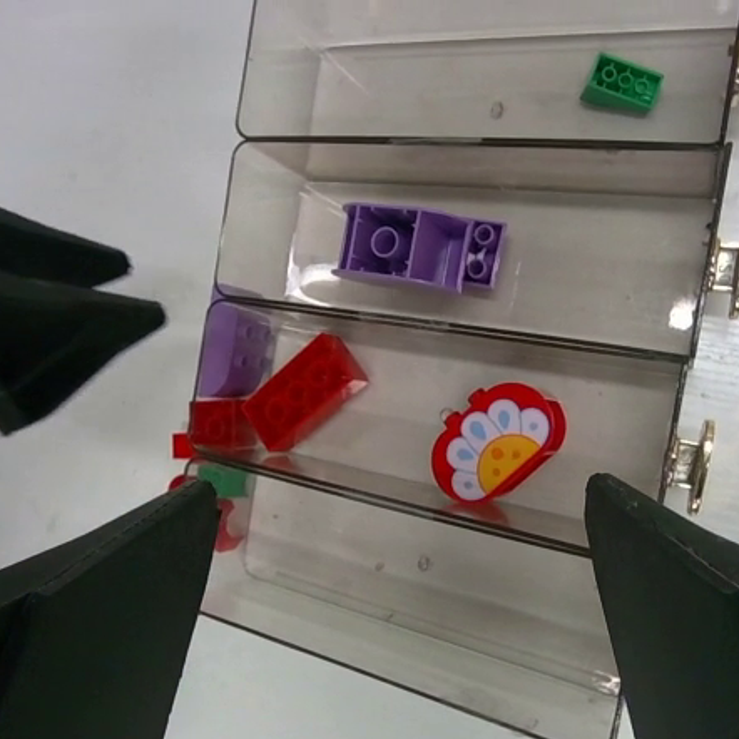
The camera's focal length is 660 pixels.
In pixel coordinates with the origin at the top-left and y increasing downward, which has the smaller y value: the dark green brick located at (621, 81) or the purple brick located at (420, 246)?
The dark green brick.
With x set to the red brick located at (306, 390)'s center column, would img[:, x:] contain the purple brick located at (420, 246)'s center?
Yes.
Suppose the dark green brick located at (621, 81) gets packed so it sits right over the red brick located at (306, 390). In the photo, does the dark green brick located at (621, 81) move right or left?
Left.
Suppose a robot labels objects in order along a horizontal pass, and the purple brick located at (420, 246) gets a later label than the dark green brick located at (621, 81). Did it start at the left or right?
Right.
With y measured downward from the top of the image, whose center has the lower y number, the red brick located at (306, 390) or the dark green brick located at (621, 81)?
The dark green brick.
